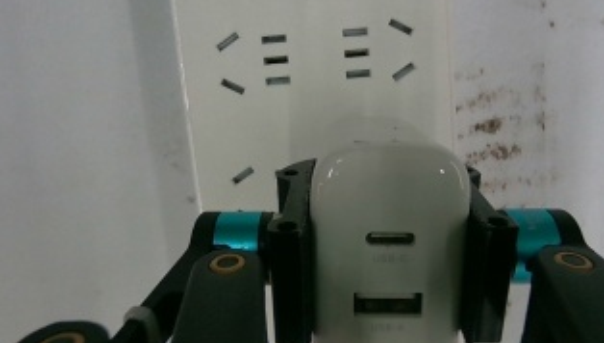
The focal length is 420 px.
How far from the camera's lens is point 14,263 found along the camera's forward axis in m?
0.177

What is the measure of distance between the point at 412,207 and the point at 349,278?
0.063ft

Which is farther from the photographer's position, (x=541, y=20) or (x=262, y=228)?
(x=541, y=20)

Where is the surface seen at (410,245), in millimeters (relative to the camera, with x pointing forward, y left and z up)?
(81, -22, -15)

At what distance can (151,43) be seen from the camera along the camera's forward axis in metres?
0.161

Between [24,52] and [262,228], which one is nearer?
[262,228]

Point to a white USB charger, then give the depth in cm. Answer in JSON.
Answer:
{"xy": [385, 276], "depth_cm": 8.3}

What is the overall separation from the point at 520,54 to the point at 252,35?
0.101 m

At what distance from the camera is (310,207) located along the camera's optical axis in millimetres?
85

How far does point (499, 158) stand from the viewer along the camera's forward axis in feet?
0.524

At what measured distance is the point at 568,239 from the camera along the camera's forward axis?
0.259 ft

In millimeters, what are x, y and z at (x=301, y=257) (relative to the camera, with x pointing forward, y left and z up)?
(78, 0, -16)

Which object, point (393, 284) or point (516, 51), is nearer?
point (393, 284)

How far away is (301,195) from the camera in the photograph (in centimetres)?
8.9

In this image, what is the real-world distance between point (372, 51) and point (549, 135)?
0.084m

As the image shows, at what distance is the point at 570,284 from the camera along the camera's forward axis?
0.062 m

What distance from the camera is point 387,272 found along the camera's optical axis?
83 millimetres

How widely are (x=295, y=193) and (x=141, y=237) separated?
0.349 feet
